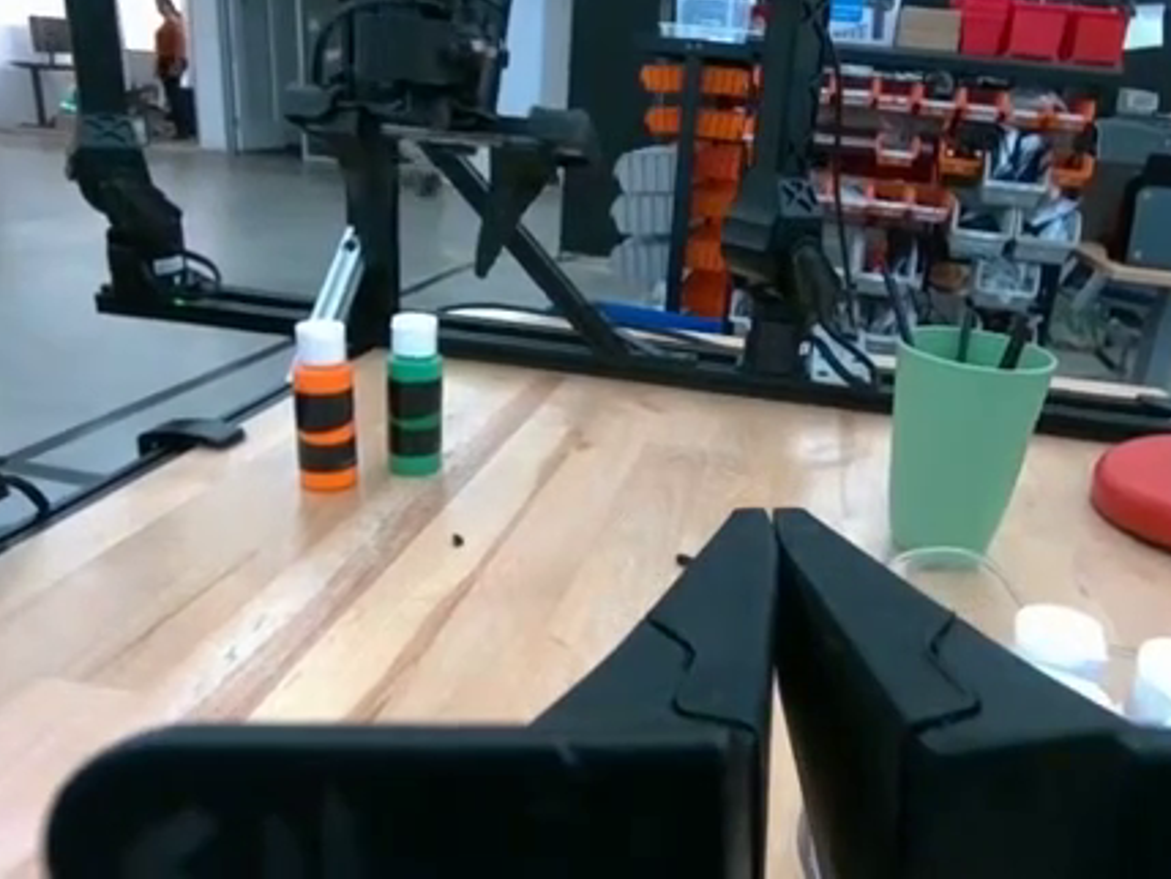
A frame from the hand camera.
Question: I need the width of the cup near (964,419).
Answer: 72 millimetres

Question: What is the real-world size of the cup near (964,419) at its longest?
Answer: 127 millimetres

Question: From where this photo was taken, how far away is the cup near (964,419)?
Answer: 474 millimetres

